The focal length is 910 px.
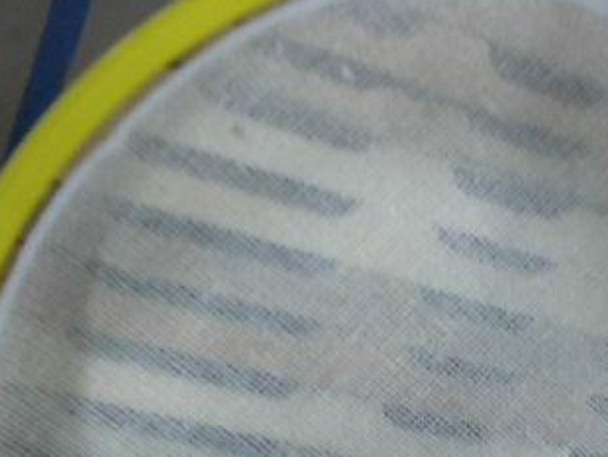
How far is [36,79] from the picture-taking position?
28.2 cm

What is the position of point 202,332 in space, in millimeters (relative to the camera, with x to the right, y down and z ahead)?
(-24, 25, 219)

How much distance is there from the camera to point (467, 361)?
0.218m

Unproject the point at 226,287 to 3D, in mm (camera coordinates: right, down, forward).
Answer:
(-19, 14, 221)

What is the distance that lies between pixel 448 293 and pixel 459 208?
0.071 feet

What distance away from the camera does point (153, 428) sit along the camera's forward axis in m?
0.220

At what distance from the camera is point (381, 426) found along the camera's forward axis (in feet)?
0.708

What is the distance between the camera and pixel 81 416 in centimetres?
22.8

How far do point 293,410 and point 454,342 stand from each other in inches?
1.66

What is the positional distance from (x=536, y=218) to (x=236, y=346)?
8.1 centimetres

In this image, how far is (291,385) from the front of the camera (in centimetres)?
21.4

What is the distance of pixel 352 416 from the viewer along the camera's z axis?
0.215m

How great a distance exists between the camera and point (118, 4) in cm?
28.5

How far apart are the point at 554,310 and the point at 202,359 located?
8.7 centimetres

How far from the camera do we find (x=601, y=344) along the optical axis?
0.732 ft

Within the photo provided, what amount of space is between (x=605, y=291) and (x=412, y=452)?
0.207 ft

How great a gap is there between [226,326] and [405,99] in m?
0.075

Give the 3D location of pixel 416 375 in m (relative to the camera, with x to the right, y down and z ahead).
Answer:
(0.027, 0.036, 0.216)
